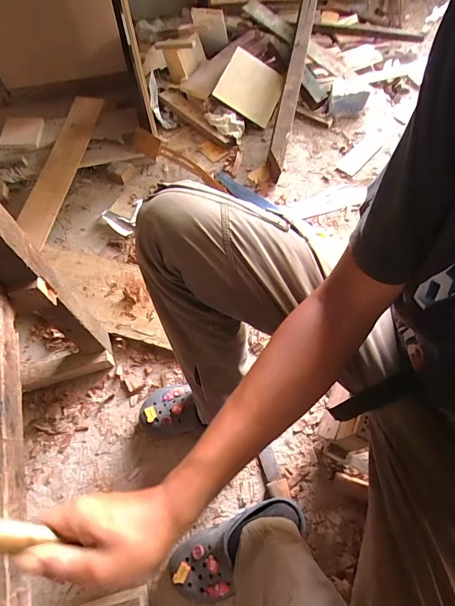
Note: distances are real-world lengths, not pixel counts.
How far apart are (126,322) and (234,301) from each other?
1.484 ft

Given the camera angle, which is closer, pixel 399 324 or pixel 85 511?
pixel 85 511

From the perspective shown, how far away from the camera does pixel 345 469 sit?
70.4 centimetres

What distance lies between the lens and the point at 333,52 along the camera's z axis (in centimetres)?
129.7

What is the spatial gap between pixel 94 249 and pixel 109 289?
0.469 feet

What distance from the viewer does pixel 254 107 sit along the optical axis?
1175 millimetres

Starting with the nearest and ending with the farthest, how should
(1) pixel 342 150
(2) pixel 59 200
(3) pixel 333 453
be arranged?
(3) pixel 333 453 < (2) pixel 59 200 < (1) pixel 342 150

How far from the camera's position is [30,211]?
973 mm

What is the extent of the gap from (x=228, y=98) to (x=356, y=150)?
44.5 cm

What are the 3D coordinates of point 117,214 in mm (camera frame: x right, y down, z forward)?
(-323, -258, 1030)

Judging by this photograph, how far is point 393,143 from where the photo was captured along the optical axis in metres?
1.13

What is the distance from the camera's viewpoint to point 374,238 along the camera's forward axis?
1.032ft

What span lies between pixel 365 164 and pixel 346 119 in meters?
0.21

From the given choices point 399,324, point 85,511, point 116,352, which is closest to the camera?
point 85,511

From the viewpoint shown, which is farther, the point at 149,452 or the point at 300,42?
the point at 300,42

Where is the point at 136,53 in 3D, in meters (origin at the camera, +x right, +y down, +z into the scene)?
(-0.270, -0.736, 1.040)

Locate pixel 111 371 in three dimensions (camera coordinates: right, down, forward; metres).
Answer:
(-0.264, 0.157, 0.803)

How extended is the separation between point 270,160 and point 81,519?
102.0 cm

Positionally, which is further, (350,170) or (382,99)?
(382,99)

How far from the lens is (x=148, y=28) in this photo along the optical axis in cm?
131.9

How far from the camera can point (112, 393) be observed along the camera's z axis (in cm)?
79.0

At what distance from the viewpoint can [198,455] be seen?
320mm

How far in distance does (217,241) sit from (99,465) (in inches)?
22.46
